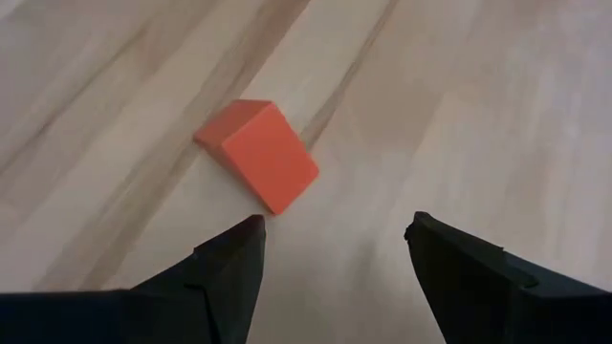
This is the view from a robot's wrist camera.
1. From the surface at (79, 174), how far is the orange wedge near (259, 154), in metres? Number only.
0.088
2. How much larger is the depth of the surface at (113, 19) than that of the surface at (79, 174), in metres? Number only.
0.034
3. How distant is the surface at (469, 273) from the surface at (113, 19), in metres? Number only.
0.215
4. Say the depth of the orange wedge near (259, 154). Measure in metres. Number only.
0.128
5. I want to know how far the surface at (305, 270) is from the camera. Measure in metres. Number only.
0.134
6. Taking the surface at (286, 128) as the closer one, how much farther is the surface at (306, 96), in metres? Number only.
0.034
